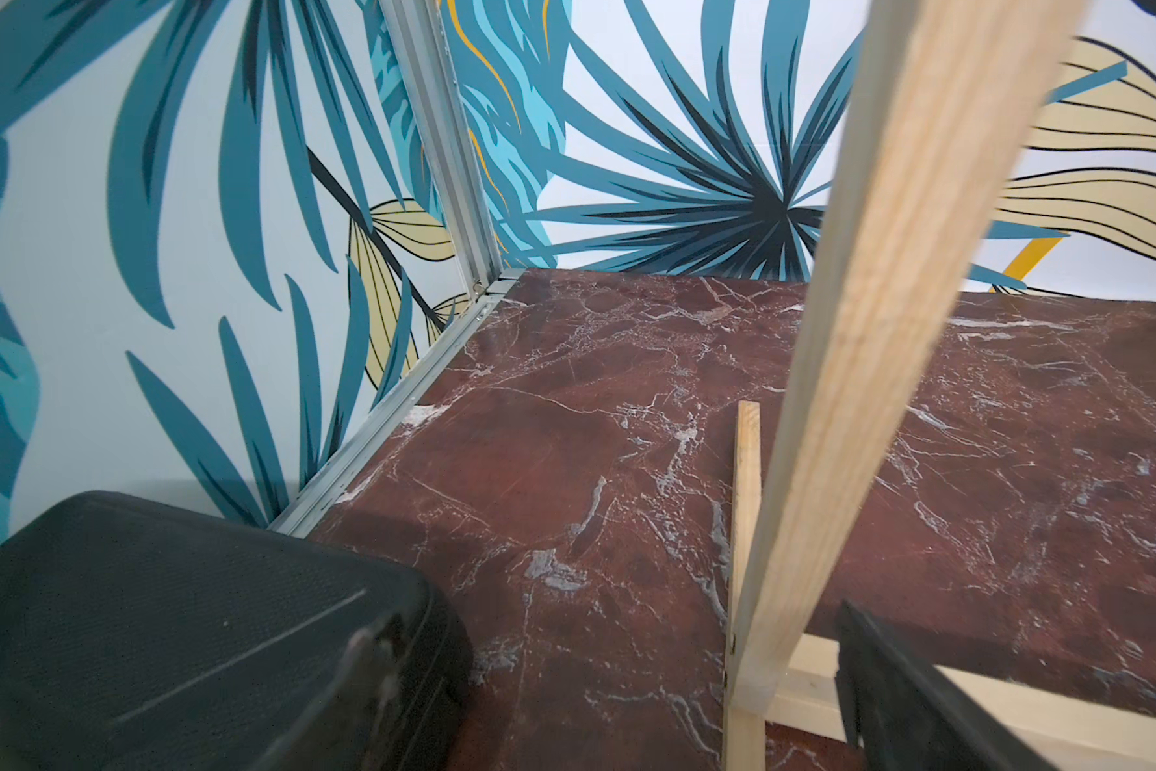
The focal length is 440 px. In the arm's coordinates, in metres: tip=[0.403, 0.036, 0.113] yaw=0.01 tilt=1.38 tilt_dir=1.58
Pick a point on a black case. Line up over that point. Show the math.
Black case: at (201, 642)
Spot straight below the gripper: (631, 768)
Error right in the picture ≈ -0.134 m
Error up in the picture ≈ 0.017 m
Picture right, in the arm's axes = (cos(yaw), sin(yaw)) = (cos(0.01), sin(0.01)) = (1.000, 0.010)
Picture up, in the arm's axes = (-sin(yaw), cos(yaw)) = (-0.010, 1.000)
Move = error right · picture right + error up · picture up = -0.134 · (1.000, 0.010) + 0.017 · (-0.010, 1.000) = (-0.134, 0.016) m
Target = tip + move = (0.403, 0.036) + (-0.134, 0.016) = (0.269, 0.052) m
Length of the move = √((-0.134)² + 0.016²) = 0.135 m
Lined up before moving (within 0.02 m)? 0.135 ≥ 0.02, so no
